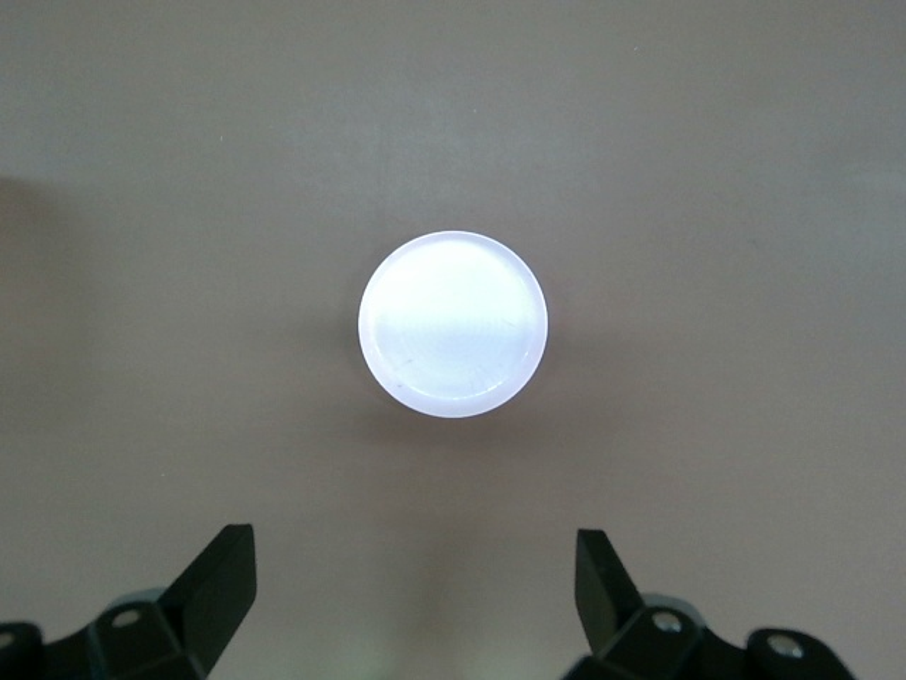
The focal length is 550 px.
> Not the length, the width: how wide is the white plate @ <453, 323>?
About 7.2 in
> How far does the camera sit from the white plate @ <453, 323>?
About 21.4 in
